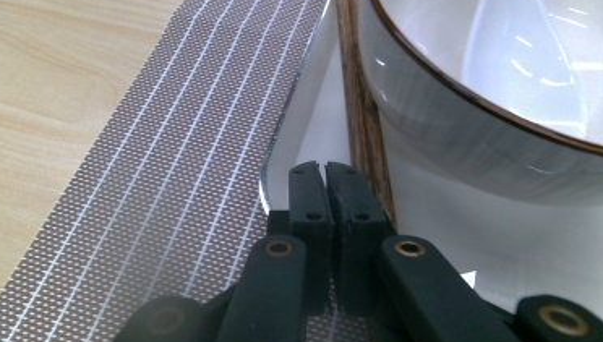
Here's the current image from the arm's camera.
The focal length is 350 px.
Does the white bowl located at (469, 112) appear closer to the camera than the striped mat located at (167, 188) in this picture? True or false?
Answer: True.
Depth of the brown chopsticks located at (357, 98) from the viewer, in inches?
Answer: ~6 inches.
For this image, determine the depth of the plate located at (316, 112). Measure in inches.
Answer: ~6 inches.
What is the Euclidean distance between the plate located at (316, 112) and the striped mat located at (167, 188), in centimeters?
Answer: ~7 centimeters.
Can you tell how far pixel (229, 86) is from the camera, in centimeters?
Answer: ~16 centimeters.
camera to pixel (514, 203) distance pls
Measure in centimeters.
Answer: ~13 centimeters.
